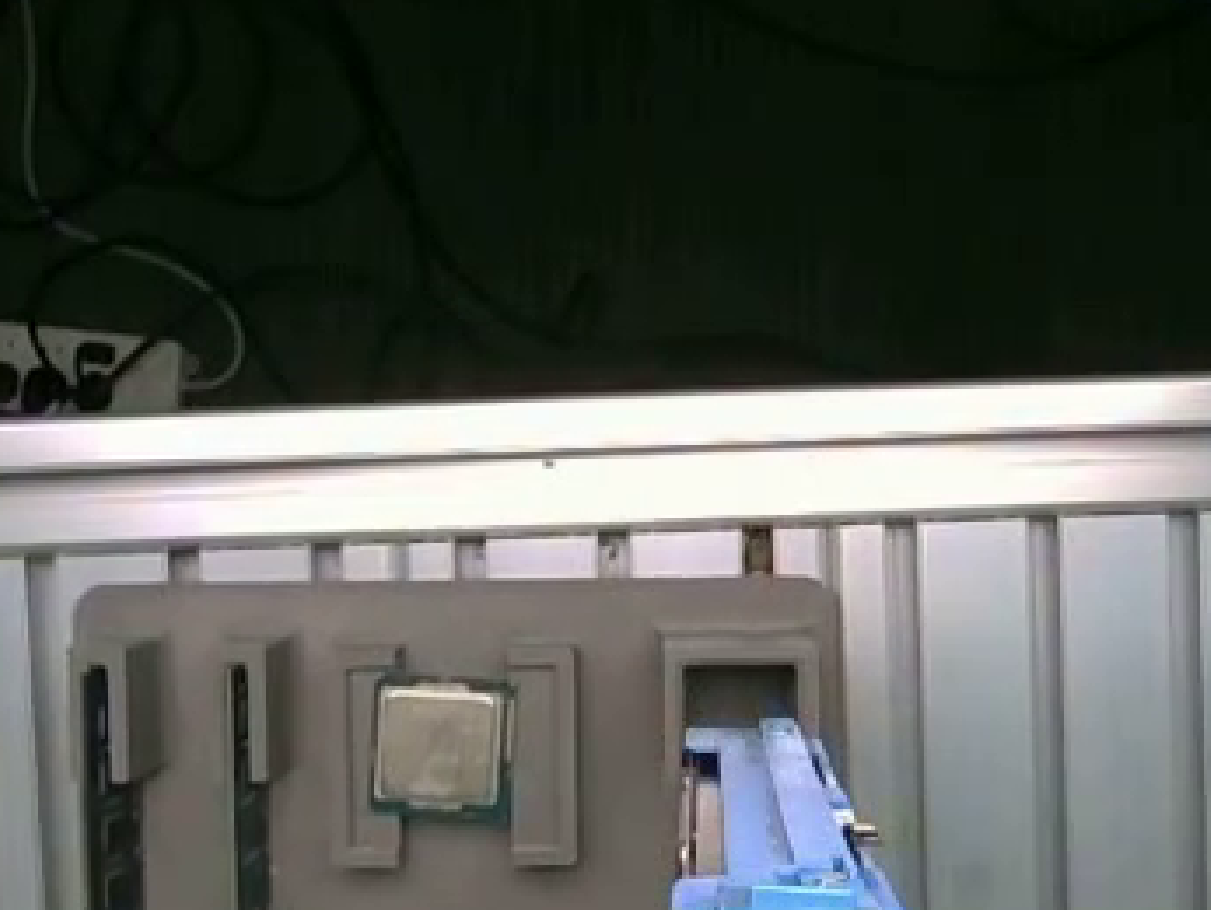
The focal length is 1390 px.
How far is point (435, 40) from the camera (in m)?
1.207
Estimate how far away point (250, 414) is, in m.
0.382
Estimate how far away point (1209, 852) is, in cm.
39.2
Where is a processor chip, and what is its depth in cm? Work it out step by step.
Location: (442, 733)
Edges: (376, 747), (509, 747)
Size in the image = 509 - 376 = 133 px
Physical size ~ 3.5 cm
Depth = focal length * physical size / size in the image = 1390 * 3.5 / 133 = 36.6 cm
